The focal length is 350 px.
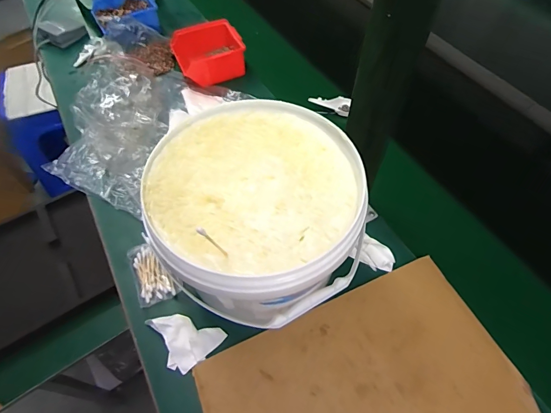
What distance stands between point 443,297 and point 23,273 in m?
0.807

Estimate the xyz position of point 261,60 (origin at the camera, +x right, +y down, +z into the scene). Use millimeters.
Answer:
(-34, -351, 837)

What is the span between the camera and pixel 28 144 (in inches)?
47.33

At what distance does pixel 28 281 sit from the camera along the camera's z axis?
2.375 feet

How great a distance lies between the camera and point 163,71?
76.9cm

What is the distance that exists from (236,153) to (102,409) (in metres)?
1.081

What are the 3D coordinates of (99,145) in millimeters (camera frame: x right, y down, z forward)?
(-313, -108, 621)

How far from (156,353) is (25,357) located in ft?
1.365

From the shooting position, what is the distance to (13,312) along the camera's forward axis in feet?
2.288

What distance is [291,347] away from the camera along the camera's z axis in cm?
43.2

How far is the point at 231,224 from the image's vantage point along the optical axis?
1.122 ft

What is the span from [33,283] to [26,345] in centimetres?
12.0

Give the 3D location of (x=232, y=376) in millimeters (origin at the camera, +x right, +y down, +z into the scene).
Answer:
(-51, 203, 417)

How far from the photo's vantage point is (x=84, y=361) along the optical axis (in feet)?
3.368

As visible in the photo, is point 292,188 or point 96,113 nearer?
point 292,188

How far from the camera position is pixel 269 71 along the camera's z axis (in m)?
0.829

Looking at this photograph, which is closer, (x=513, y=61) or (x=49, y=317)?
(x=49, y=317)

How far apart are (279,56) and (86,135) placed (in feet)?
1.580

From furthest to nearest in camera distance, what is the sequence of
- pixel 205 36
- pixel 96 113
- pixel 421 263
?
1. pixel 205 36
2. pixel 96 113
3. pixel 421 263

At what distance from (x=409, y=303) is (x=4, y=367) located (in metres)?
0.739

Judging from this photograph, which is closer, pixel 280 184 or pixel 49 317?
pixel 280 184

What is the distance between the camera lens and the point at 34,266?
0.742 metres

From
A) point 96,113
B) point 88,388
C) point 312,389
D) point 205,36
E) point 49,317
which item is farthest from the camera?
point 88,388
